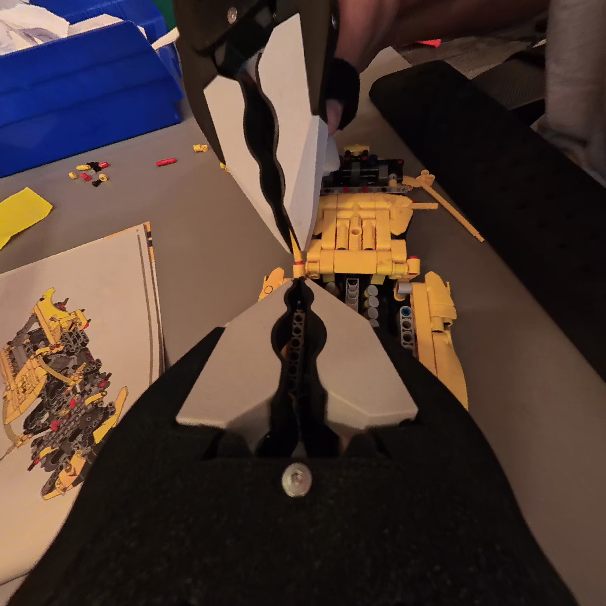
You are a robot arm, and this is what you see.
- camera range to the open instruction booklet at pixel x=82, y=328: 222 mm.
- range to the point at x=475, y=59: 1515 mm.
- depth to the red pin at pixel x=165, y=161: 308 mm.
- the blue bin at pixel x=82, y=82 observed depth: 281 mm.
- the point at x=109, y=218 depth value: 281 mm.
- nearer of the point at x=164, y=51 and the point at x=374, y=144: The point at x=374, y=144.
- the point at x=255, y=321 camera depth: 98 mm.
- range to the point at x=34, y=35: 260 mm.
